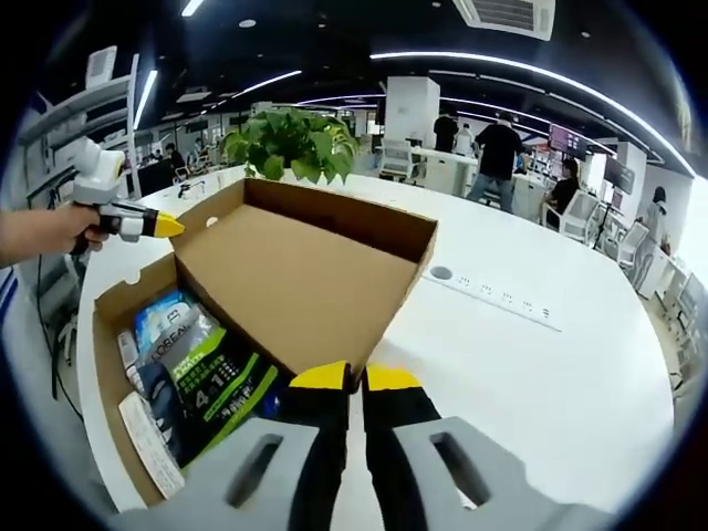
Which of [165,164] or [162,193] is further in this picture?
[165,164]

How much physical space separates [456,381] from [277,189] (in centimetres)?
32.3

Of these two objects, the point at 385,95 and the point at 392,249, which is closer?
the point at 392,249

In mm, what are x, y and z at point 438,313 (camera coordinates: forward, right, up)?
(309, 119, -74)

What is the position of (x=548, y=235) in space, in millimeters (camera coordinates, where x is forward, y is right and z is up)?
(606, 678, 93)

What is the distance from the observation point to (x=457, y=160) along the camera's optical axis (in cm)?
257.7

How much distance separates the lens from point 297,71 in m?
3.885

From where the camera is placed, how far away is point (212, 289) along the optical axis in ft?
0.655

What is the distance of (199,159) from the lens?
177.38 inches

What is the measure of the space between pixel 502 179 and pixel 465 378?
2631mm

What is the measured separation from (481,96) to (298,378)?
6.835 m

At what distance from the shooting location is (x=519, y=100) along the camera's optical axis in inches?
139.38

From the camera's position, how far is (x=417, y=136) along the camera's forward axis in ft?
15.510

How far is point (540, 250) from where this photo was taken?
49.6 centimetres

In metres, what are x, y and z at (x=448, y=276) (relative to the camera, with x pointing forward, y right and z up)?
(0.387, 0.165, -0.025)

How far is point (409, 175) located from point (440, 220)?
2.656 m

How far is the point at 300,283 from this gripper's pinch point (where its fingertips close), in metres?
0.101

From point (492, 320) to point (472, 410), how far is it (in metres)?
0.154

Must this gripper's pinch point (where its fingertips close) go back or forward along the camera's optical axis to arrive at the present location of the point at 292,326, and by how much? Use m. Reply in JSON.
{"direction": "forward", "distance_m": 0.040}

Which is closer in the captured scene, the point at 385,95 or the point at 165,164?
the point at 165,164

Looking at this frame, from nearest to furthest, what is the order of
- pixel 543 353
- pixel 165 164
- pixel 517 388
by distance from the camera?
1. pixel 517 388
2. pixel 543 353
3. pixel 165 164

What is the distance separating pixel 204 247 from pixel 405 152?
10.397ft

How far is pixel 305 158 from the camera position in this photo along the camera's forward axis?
1.693ft

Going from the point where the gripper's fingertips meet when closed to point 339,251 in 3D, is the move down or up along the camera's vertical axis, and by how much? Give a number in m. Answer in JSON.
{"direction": "up", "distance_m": 0.065}

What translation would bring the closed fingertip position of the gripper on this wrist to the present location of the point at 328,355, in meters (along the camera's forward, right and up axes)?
(0.023, -0.029, -0.009)

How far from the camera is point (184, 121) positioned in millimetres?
4121

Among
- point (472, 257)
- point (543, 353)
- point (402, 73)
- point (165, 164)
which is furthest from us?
point (402, 73)
